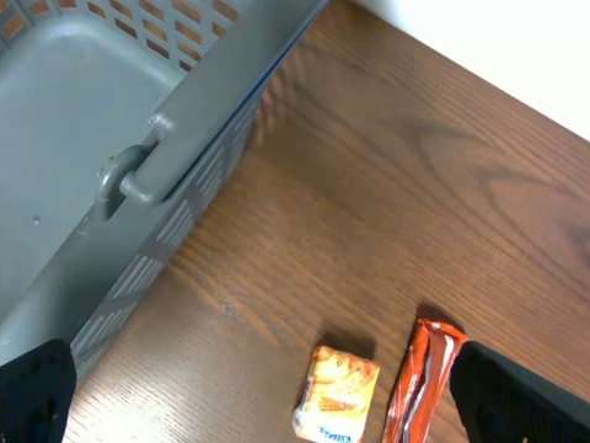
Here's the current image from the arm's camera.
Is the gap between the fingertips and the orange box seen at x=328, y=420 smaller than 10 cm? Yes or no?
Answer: No.
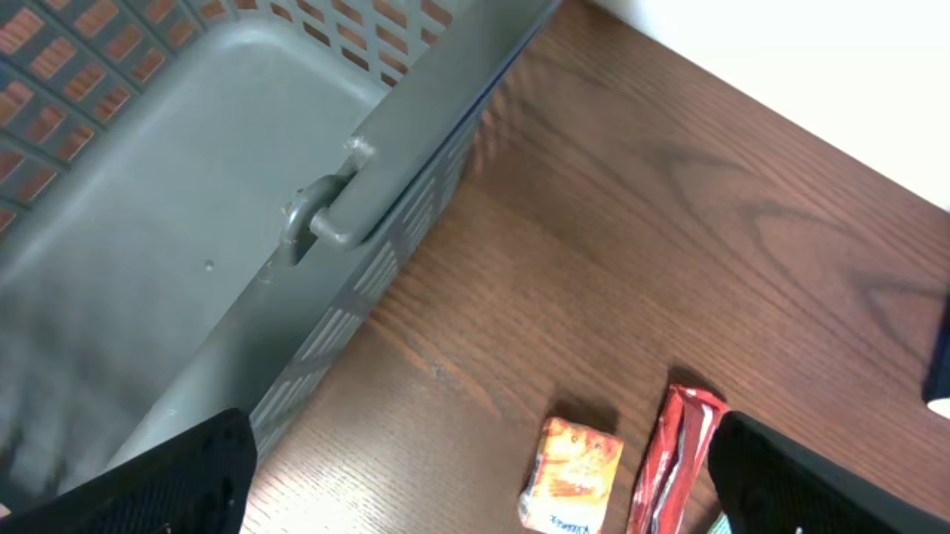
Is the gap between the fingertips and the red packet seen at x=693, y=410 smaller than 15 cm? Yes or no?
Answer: No.
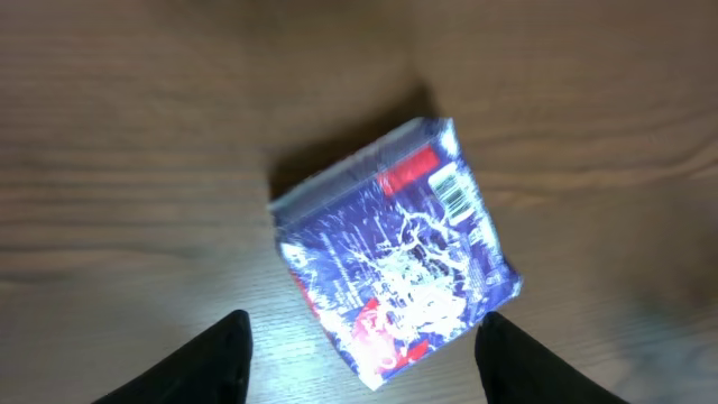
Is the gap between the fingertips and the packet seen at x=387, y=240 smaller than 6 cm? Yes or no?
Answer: No.
